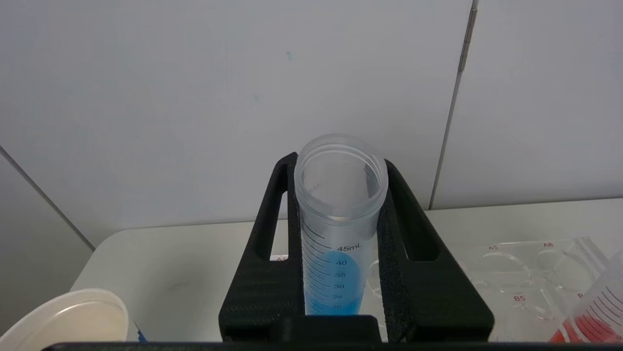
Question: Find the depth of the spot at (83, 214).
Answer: 358 mm

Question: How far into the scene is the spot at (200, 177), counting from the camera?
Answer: 320 mm

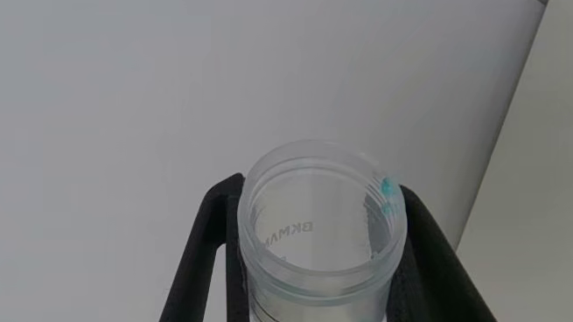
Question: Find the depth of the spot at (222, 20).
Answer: 338 mm

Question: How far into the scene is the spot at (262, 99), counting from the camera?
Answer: 349 mm

